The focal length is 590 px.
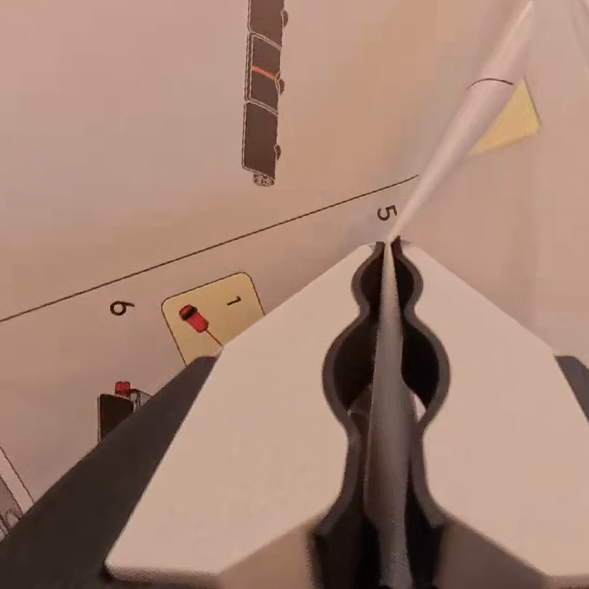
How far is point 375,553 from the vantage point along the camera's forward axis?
12.8 cm

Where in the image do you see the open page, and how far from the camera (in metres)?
(112, 57), 0.146 metres

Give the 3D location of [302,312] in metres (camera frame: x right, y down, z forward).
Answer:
(0.003, 0.004, 0.106)

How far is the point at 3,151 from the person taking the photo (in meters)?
0.15

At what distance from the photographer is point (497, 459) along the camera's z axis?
0.07 meters

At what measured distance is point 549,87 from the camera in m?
0.15

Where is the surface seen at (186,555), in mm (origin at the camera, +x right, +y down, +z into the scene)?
(-11, 29, 68)

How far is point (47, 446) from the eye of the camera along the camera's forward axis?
15.6cm

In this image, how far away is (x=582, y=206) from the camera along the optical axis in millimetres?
145

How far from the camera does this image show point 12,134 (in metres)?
0.15

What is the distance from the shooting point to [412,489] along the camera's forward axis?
0.237 ft
